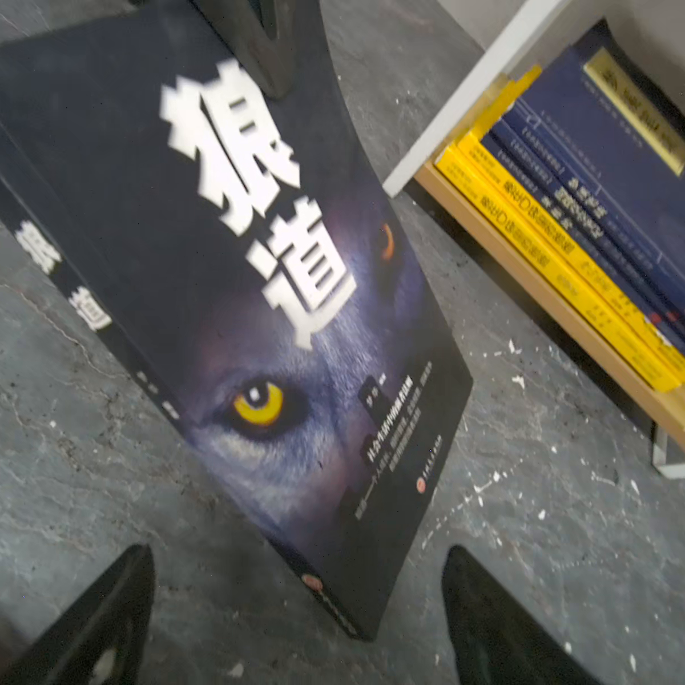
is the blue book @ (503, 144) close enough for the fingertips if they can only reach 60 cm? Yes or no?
Yes.
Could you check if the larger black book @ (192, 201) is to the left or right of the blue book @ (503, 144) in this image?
Left.
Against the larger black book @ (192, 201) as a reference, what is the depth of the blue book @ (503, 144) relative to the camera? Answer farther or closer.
Farther.
